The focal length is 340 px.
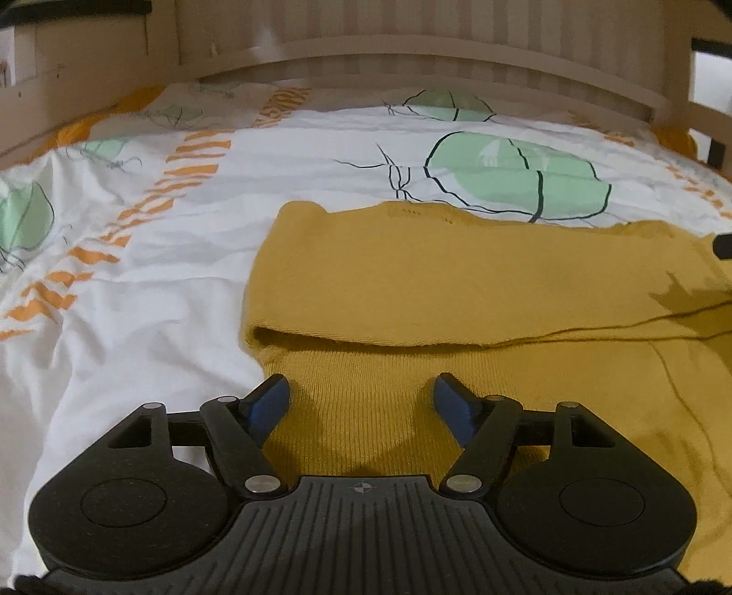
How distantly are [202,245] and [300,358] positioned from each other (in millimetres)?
140

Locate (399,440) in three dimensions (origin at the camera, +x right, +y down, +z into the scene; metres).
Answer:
(0.014, 0.049, 0.116)

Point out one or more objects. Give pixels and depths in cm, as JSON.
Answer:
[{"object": "mustard-yellow knit garment", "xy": [458, 284], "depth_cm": 17.1}, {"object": "beige wooden headboard", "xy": [412, 51], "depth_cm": 83.3}, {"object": "white duvet", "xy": [151, 293], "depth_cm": 18.1}]

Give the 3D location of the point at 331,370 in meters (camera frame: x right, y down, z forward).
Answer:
(-0.012, 0.027, 0.139)

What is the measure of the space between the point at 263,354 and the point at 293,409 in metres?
0.030

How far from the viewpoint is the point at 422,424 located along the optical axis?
122 millimetres

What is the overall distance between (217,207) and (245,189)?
5.8 centimetres

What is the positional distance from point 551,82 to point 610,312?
1.132 meters

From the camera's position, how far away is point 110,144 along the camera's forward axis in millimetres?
418

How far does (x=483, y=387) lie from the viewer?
12.9 cm

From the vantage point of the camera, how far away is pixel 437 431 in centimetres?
11.8

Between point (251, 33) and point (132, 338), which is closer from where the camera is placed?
point (132, 338)

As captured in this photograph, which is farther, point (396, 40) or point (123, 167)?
point (396, 40)

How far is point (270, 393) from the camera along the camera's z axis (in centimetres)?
11.2

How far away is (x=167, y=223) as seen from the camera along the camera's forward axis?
0.263m

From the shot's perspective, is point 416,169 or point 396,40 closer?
point 416,169

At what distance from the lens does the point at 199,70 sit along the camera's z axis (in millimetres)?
877

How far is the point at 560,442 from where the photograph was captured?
2.75 inches
